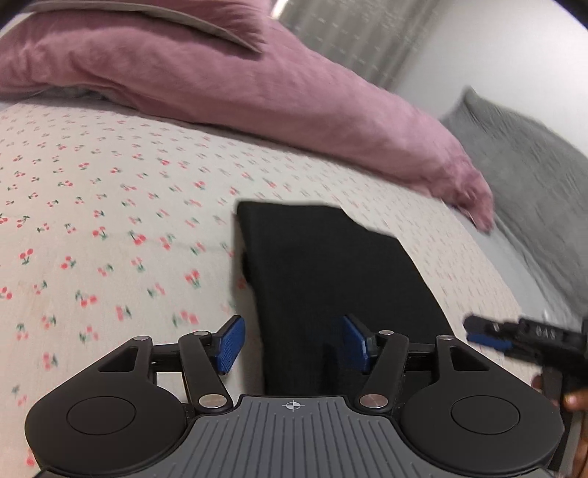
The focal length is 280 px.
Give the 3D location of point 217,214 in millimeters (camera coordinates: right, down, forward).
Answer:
(-77, -38, 262)

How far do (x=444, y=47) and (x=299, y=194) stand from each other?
2231 millimetres

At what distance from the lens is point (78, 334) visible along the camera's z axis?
11.5cm

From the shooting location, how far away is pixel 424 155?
2.073 feet

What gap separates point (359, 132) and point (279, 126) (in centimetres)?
17.2

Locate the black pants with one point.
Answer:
(331,265)

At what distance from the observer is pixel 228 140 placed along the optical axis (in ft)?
1.34

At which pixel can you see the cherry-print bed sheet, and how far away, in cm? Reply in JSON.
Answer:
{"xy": [110, 228], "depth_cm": 18.4}

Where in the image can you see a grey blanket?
(533,177)

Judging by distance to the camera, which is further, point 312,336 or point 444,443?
point 312,336

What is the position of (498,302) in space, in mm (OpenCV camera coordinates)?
(396, 96, 423)

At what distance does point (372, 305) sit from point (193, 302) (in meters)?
0.14

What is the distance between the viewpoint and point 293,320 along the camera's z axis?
171 millimetres

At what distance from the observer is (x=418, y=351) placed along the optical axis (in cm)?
8.9

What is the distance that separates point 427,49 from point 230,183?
239.5cm

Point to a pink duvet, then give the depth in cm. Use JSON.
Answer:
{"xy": [228, 81], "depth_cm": 37.1}

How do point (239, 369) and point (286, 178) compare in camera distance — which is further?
point (286, 178)

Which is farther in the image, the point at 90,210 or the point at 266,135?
the point at 266,135

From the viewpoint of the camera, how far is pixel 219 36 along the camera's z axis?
1.157 ft

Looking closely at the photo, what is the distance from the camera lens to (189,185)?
0.28 m

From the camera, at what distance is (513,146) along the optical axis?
3.241 ft
